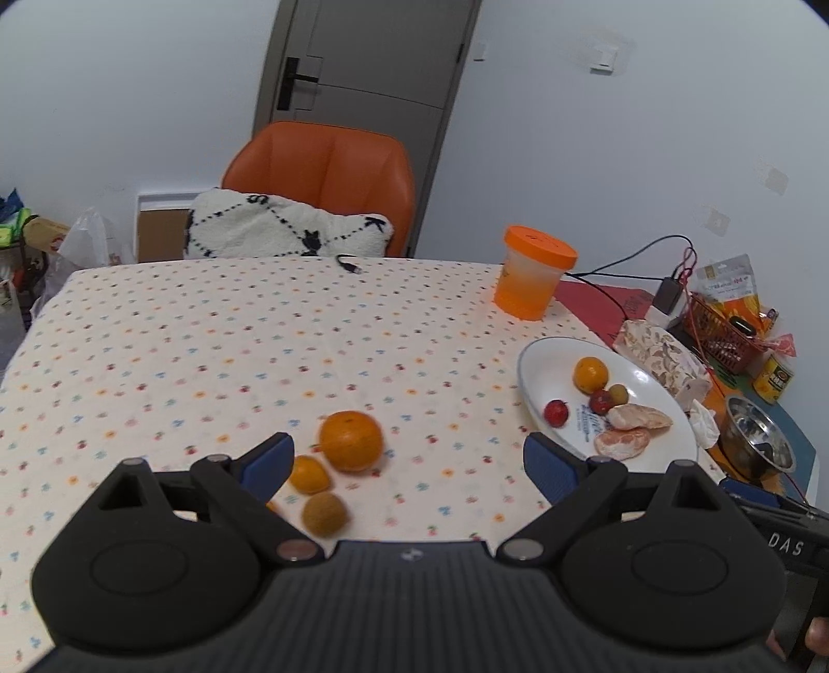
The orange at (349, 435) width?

4.1 cm

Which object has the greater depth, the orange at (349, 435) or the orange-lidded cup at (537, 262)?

The orange-lidded cup

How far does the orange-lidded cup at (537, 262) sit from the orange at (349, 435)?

33.8 cm

